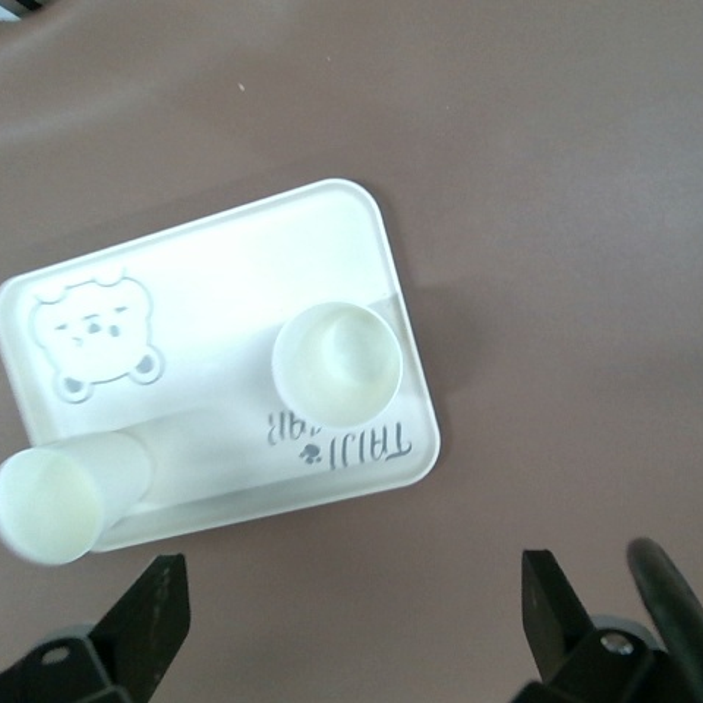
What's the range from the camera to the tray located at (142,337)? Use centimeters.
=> About 42.7 centimeters from the camera.
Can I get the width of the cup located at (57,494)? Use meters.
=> Around 0.070 meters across.
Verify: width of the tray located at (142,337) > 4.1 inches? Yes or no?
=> yes
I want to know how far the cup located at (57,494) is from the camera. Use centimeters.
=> Roughly 36.1 centimeters.
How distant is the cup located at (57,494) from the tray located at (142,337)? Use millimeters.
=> Best guess: 125 millimeters.
